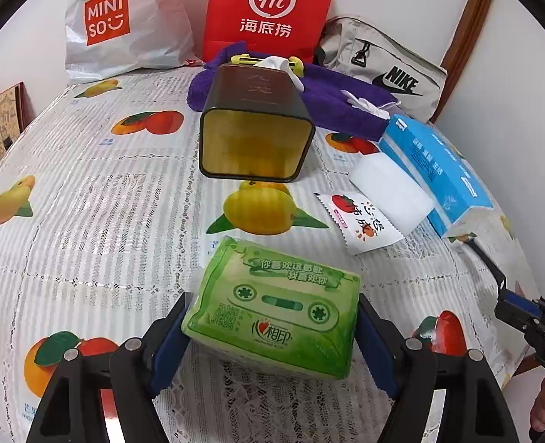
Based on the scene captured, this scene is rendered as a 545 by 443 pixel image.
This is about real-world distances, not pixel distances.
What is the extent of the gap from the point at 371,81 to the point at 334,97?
0.145m

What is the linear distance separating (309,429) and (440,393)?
10.8cm

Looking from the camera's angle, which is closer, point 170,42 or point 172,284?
point 172,284

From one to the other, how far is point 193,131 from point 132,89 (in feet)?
0.557

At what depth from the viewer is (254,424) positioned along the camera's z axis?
8.5 cm

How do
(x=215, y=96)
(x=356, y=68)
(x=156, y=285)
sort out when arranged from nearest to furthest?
(x=156, y=285) < (x=215, y=96) < (x=356, y=68)

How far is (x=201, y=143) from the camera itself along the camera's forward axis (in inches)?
6.30

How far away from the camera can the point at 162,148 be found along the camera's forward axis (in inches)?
7.68

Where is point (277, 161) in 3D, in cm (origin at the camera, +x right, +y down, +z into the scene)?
(0.4, -4.7, 18.1)

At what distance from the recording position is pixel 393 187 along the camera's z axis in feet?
0.650

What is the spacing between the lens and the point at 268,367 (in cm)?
8.6

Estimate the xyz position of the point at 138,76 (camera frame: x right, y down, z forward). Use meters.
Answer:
(-0.227, -0.250, 0.300)

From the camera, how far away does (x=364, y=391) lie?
10.5 cm

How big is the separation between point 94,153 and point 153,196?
9.7cm

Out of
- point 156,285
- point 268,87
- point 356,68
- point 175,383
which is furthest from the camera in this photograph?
point 356,68

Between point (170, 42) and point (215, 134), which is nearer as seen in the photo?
point (215, 134)

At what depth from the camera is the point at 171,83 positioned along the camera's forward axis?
0.295 meters

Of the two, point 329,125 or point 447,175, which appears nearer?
point 447,175

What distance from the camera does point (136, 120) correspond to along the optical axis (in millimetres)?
218

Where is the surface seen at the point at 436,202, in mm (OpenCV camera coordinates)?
(175, -22, 208)

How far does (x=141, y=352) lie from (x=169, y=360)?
0.040 ft

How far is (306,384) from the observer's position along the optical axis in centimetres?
10.4

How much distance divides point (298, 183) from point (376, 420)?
19.1 cm
